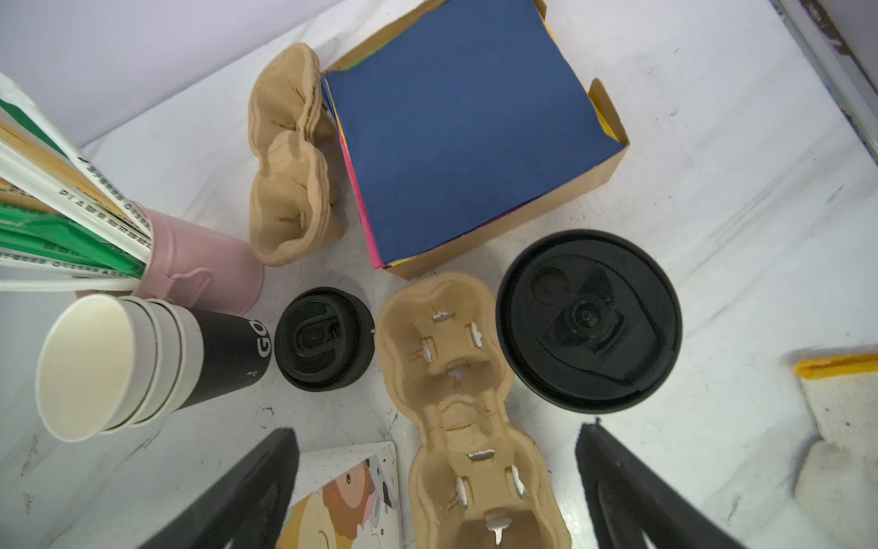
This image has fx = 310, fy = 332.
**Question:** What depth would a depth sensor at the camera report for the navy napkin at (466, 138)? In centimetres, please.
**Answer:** 26.1 cm

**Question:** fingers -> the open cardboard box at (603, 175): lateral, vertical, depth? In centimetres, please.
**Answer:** 14.0 cm to the right, 3.7 cm up, 20.1 cm forward

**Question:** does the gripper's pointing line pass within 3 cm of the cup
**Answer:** No

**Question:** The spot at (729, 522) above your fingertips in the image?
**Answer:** No

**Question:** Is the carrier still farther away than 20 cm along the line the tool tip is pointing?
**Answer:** No

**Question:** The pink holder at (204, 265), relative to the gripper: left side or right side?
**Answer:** Left

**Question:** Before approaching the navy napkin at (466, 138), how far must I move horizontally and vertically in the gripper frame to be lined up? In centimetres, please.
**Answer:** 2.5 cm to the right, 6.3 cm up

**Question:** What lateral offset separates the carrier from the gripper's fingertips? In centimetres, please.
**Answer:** 1.7 cm to the right

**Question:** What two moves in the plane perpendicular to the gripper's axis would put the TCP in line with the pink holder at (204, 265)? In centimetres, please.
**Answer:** 21.5 cm to the left, 3.7 cm down

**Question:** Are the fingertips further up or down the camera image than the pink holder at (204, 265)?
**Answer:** Down

